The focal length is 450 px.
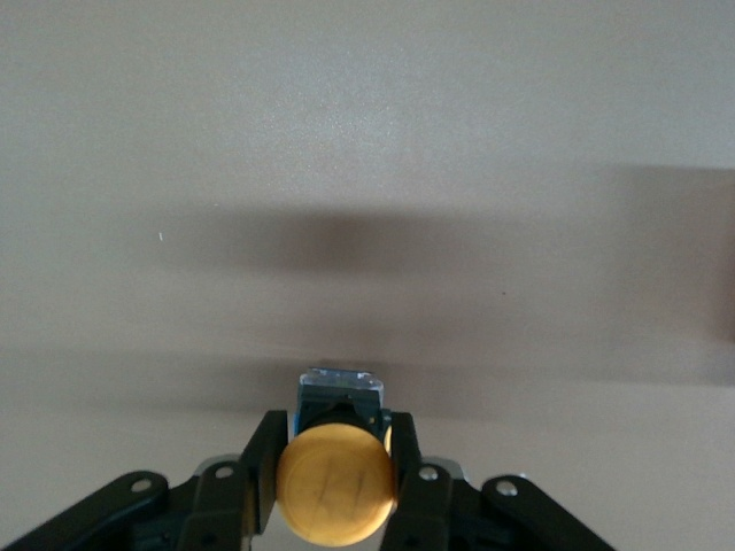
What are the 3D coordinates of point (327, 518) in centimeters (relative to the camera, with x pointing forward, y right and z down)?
(13.4, -1.3, 7.3)

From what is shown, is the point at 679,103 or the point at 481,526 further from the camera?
the point at 679,103

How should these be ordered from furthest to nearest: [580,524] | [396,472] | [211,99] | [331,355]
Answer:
[331,355]
[211,99]
[396,472]
[580,524]

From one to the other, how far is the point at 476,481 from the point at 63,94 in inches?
11.14

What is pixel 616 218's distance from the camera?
218 mm

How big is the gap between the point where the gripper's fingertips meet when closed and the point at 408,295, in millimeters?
83

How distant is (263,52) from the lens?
0.200 metres

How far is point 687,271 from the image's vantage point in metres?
0.223

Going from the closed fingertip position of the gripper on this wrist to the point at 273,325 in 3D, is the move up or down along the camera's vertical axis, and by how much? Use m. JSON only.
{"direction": "up", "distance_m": 0.035}

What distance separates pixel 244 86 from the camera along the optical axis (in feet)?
0.664

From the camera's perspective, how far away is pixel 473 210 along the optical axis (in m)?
0.215

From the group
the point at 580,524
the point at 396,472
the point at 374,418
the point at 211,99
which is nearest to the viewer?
the point at 580,524

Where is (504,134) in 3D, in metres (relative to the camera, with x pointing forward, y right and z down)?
(0.209, 0.063, -0.067)

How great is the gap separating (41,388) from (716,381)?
356 mm

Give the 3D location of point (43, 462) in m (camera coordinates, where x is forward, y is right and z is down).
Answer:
(0.237, -0.177, 0.100)

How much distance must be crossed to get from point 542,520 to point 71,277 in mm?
228

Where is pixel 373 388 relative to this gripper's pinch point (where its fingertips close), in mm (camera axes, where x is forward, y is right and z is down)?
(32, 12, -11)

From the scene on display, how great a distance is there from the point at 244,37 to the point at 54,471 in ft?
0.805

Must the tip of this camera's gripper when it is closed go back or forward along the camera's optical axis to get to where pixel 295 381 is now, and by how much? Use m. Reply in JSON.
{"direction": "forward", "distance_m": 0.067}

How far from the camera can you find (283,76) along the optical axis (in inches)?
7.94

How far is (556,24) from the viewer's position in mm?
200

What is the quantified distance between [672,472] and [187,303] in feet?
0.912

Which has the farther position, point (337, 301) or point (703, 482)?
point (703, 482)

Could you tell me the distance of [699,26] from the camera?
20.1 cm

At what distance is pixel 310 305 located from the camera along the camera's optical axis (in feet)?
0.732

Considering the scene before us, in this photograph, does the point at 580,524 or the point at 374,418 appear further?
the point at 374,418

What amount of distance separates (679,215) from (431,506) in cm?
19.9
